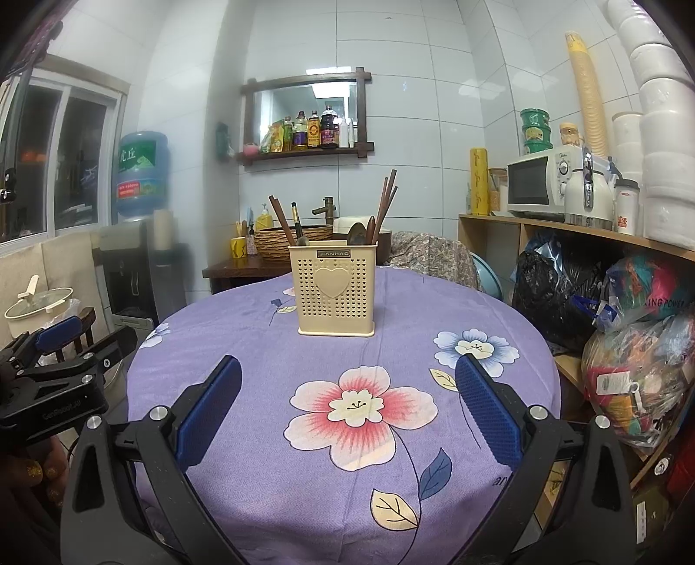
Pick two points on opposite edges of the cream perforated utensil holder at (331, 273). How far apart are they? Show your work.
Real size ≈ 12.9 cm
Opposite edges: (294, 287), (373, 289)
Apparent size = √((373 − 294)² + (289 − 287)²) = 79 px
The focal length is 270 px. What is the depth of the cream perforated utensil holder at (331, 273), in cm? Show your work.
Distance = focal length × real size ÷ apparent size = 270 × 12.9 ÷ 79 = 44.1 cm
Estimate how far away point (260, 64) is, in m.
1.198
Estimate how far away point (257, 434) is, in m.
0.226
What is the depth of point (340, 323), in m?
0.441
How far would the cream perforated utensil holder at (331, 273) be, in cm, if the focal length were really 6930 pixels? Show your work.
Distance = focal length × real size ÷ apparent size = 6930 × 12.9 ÷ 79 = 1131.6 cm
